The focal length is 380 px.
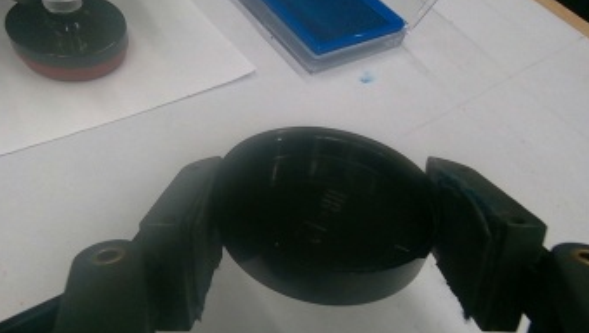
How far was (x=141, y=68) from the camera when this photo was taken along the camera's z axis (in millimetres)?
200

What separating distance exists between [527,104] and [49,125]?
29.4cm

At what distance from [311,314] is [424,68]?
0.632 feet

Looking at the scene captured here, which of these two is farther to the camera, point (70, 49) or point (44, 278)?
point (70, 49)

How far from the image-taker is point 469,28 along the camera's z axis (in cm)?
31.6

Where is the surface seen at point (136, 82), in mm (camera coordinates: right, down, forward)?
(-81, -43, 194)

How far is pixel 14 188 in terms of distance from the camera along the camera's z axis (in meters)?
0.146

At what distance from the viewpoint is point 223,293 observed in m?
0.141

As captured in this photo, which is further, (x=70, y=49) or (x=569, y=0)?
(x=569, y=0)

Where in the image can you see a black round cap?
(325, 219)

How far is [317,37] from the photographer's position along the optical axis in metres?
0.230

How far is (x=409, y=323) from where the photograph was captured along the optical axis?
15.1cm

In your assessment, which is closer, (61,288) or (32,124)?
(61,288)

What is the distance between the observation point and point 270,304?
0.143 meters

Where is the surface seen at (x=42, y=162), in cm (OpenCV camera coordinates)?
(-10.5, -0.2, 15.6)

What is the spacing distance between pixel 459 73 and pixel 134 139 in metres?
0.221

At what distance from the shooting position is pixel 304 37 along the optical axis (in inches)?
8.86

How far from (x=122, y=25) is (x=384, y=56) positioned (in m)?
0.165
